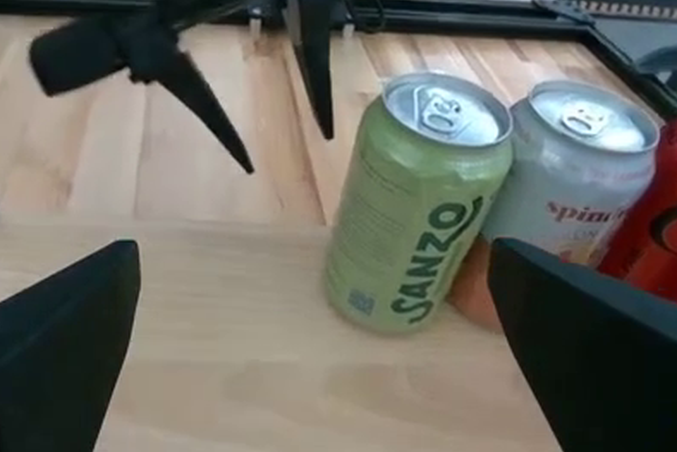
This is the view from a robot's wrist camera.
Tapping the green can at x=432, y=160 on its left side as the camera sees it: will that move the green can at x=432, y=160 away from the silver can at x=585, y=134?
Answer:
no
If a laser pointer held at the green can at x=432, y=160 put its dot on the silver can at x=585, y=134, in which direction across the image was it shining, left or right?
Answer:
right
